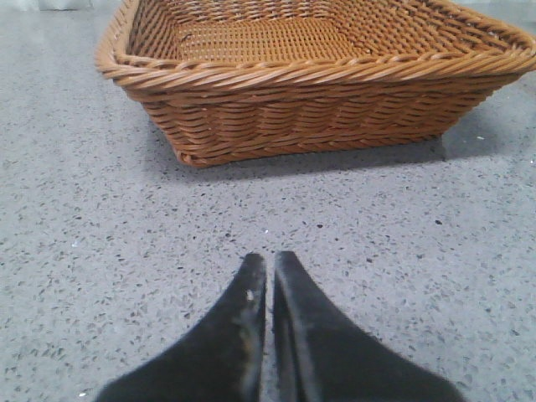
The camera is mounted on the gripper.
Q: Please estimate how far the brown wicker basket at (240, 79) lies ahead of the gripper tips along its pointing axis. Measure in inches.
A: 3.5
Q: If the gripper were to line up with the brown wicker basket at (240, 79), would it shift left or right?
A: left
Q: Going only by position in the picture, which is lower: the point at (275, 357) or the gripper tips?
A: the point at (275, 357)
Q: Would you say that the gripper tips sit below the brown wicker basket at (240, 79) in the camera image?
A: yes
